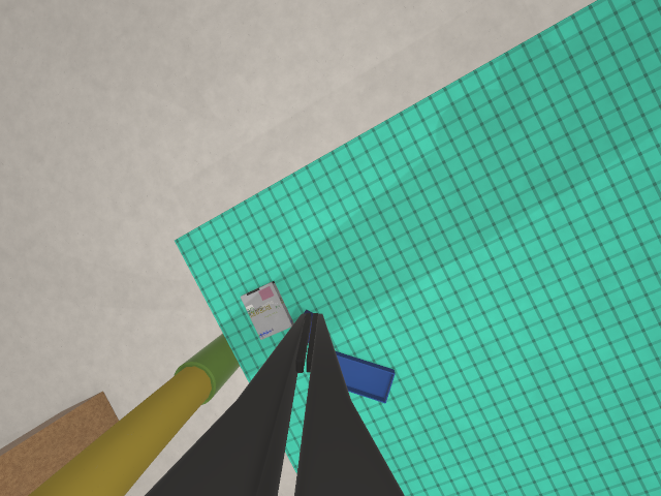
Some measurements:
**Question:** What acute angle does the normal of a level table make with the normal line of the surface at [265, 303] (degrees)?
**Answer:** Around 0°

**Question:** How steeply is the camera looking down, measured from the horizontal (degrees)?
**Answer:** Around 82°

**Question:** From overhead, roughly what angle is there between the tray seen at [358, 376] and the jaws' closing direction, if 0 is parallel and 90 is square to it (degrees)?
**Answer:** Around 16°

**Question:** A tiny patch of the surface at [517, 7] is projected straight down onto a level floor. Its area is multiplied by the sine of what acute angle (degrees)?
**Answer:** Around 90°

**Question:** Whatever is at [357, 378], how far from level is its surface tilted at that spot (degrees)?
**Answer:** Around 0°

